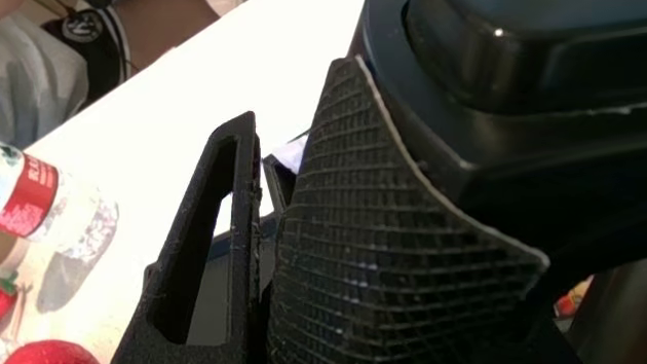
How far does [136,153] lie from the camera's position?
1.911 feet

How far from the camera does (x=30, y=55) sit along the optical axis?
107.2cm

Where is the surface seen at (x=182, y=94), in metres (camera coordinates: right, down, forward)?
(-0.124, -0.077, 0.572)

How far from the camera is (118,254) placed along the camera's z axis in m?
0.536

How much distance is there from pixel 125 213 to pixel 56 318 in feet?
0.357

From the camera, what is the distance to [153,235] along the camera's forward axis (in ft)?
1.704

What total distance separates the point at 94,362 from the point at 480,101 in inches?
17.83

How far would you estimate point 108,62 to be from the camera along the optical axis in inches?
48.61

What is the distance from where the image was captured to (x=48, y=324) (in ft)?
1.832

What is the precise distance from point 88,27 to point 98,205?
78.2cm

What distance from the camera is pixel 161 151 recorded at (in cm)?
55.7

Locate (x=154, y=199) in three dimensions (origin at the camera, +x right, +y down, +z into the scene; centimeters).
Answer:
(-13.9, 1.5, 53.5)

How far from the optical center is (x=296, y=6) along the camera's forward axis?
1.682 ft

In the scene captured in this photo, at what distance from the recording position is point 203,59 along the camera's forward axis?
0.567 metres

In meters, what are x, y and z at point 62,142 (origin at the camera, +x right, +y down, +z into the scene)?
(-0.276, -0.042, 0.681)
